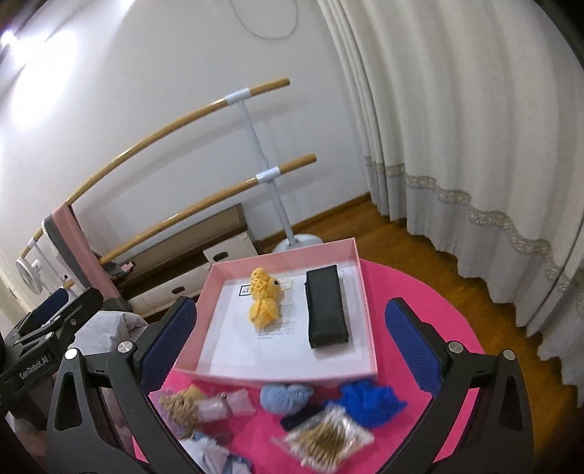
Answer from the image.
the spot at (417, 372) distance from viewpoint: 0.07 meters
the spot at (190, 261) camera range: 1.36 meters
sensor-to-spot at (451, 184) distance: 0.85 meters
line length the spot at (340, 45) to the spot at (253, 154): 0.91 meters
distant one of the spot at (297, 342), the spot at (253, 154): the spot at (253, 154)
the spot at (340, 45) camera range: 0.95 meters
